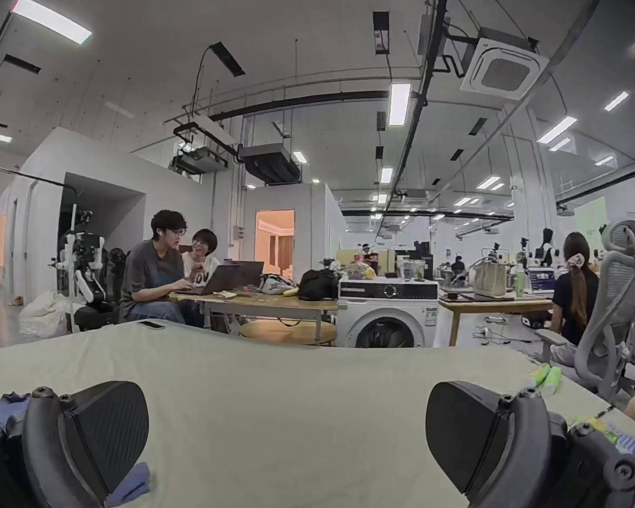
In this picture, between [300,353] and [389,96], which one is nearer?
[300,353]

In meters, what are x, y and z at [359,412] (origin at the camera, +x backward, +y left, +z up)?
(-0.537, -0.117, -0.392)

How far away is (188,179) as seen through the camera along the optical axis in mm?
5599

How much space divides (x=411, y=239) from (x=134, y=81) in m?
9.642

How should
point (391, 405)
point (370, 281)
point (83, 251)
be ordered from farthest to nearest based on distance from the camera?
1. point (83, 251)
2. point (370, 281)
3. point (391, 405)

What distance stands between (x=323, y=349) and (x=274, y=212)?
6034 millimetres

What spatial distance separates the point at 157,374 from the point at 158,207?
521.6 centimetres

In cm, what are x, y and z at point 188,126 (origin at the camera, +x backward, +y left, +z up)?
(-405.3, 246.5, 257.6)

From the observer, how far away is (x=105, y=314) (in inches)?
81.72

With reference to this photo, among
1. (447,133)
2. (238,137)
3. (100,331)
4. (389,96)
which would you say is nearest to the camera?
(100,331)

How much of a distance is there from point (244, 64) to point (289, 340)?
5720mm

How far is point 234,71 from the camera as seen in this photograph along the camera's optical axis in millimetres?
4522

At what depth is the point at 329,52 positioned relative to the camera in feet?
13.490

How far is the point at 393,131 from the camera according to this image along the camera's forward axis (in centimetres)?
720.3

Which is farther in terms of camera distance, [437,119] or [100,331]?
[437,119]

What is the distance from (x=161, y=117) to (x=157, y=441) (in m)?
8.153

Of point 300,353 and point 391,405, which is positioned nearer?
point 391,405

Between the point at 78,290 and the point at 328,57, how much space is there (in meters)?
6.059

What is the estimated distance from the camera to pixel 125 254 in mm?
4188

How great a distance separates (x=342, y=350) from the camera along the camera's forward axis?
41.58 inches

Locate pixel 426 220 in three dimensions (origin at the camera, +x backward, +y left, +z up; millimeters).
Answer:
(-8615, -4014, 1248)

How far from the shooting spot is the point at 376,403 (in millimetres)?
581

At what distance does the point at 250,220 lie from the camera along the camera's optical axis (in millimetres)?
6694
